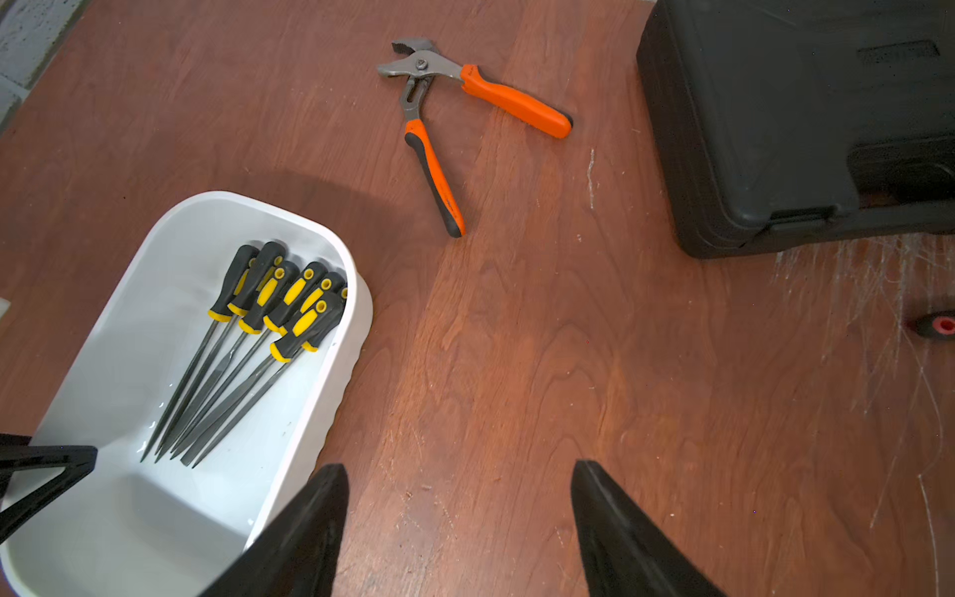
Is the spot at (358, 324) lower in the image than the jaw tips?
Nope.

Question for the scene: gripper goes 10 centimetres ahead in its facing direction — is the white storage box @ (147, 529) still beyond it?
nope

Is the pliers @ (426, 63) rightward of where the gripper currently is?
nope

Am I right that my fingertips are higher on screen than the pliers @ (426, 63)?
Nope.

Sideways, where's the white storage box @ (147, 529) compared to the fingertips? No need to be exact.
9 inches to the left, approximately.

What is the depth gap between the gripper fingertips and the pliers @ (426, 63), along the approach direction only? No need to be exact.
About 12 inches along the axis.

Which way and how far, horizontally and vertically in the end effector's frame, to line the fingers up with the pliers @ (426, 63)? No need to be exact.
Move the gripper 2 inches to the left and 5 inches up.

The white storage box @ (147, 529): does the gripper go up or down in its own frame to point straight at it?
Go down.

